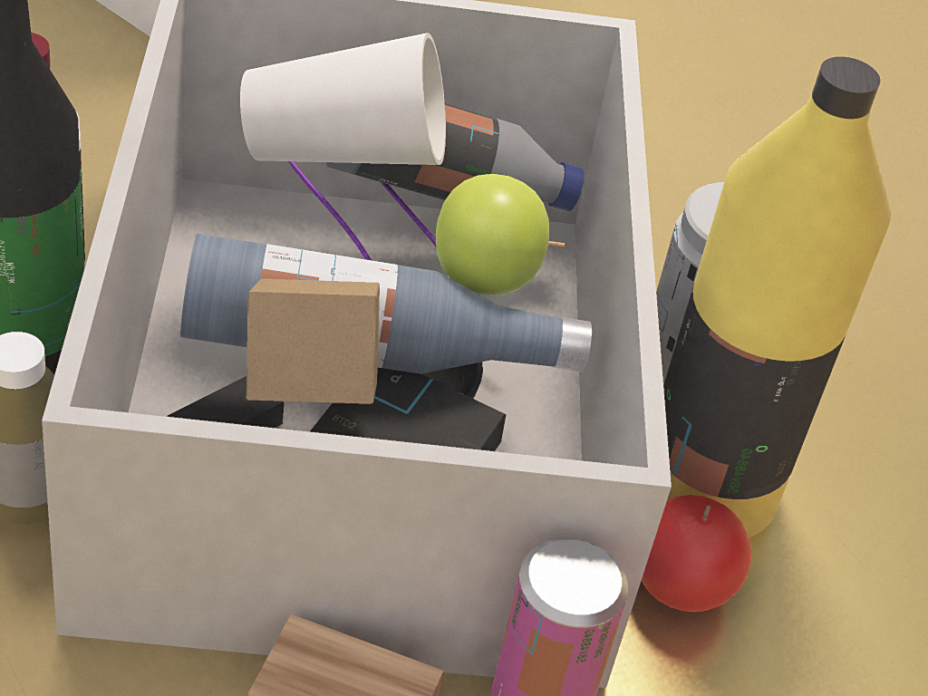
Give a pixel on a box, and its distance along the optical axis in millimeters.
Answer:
[313, 341], 889 millimeters

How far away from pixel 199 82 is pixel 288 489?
404 mm

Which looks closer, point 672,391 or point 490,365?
point 672,391

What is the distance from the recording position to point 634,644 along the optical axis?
96.1 centimetres

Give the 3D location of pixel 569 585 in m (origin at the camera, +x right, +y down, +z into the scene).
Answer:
(0.050, 0.114, 0.815)

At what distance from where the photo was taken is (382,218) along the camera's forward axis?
1.19 meters

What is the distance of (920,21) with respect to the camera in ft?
4.83

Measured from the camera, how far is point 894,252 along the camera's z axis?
4.072ft

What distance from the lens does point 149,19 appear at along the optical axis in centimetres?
130.4

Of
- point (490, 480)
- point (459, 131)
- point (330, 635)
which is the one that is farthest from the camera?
point (459, 131)

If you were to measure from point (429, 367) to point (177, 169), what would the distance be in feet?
0.93

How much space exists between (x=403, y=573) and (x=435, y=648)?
6.6 cm

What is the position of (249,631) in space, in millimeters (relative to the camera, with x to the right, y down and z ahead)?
(-114, 151, 911)

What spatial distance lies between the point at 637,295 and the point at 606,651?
195mm

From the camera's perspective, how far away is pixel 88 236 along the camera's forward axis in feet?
3.76

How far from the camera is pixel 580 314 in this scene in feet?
3.72

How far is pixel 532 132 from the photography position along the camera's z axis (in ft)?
3.80

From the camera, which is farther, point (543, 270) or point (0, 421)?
point (543, 270)
